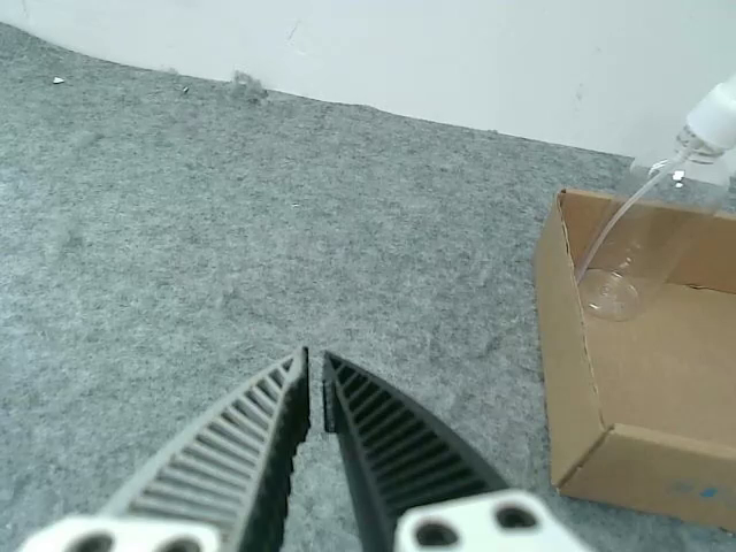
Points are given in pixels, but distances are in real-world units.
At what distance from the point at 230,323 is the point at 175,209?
104mm

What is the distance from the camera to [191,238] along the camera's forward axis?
334 mm

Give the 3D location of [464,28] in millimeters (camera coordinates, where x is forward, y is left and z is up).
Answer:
(412, -77, 200)

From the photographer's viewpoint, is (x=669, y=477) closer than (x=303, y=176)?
Yes

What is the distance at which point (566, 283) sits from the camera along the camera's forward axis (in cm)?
27.0

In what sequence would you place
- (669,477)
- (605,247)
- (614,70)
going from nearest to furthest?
(669,477)
(605,247)
(614,70)

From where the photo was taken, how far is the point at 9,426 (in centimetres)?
23.9

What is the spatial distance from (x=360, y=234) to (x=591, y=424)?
0.192 m

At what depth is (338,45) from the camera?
0.443 meters

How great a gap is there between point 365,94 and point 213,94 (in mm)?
132

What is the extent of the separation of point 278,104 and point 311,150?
0.220ft

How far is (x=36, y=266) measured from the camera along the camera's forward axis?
306 mm

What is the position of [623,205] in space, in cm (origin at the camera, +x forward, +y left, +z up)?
(28.7, -14.2, 4.2)

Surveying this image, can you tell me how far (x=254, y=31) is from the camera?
44.8 centimetres

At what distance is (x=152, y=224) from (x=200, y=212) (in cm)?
3.2

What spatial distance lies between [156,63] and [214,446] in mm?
485

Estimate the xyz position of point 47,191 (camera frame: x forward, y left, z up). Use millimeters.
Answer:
(350, 215, 60)

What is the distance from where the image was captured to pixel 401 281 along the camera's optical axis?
32.8 cm

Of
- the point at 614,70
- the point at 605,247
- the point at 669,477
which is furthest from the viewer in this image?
the point at 614,70

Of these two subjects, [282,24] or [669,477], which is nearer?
[669,477]

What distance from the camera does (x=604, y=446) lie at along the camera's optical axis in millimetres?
210

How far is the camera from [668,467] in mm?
211
